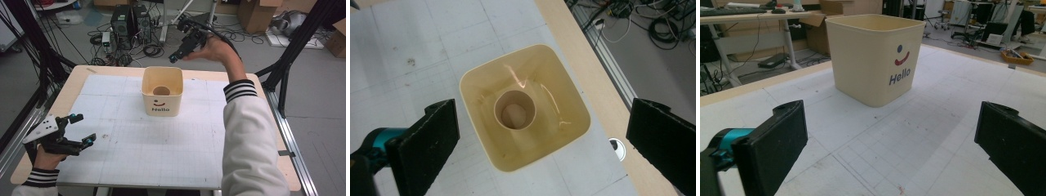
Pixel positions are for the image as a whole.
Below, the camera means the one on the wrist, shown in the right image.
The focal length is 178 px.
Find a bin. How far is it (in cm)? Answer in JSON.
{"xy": [863, 61], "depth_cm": 31.7}
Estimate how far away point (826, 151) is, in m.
0.255
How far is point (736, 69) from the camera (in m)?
1.884
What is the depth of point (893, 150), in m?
0.264
